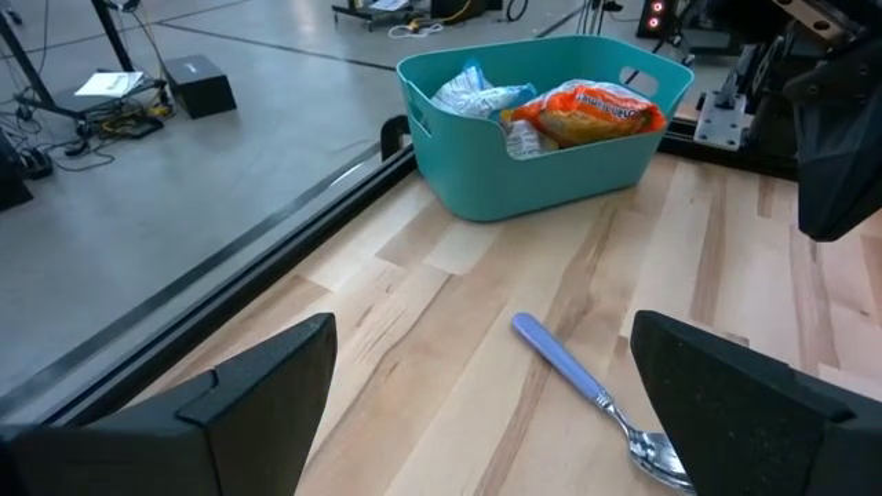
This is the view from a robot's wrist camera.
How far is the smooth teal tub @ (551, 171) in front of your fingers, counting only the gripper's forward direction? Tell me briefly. 324 mm.
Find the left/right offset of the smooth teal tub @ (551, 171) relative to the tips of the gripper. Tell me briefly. About 89 mm to the right.
